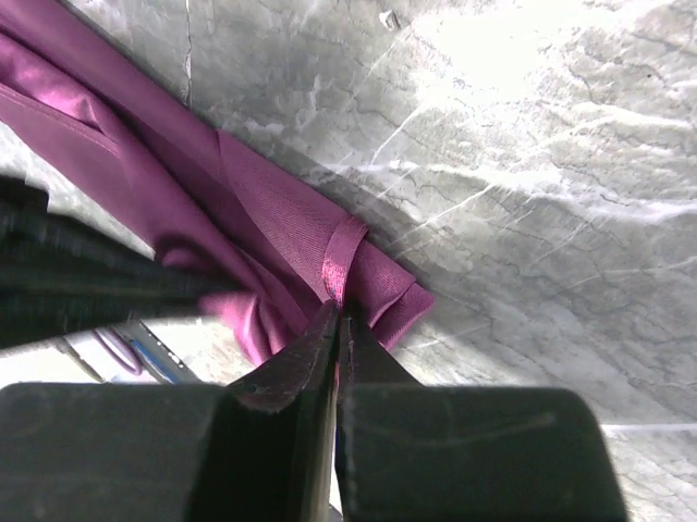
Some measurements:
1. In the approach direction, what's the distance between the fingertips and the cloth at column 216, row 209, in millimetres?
approximately 44 millimetres
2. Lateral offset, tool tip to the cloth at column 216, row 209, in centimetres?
left by 5.2 centimetres
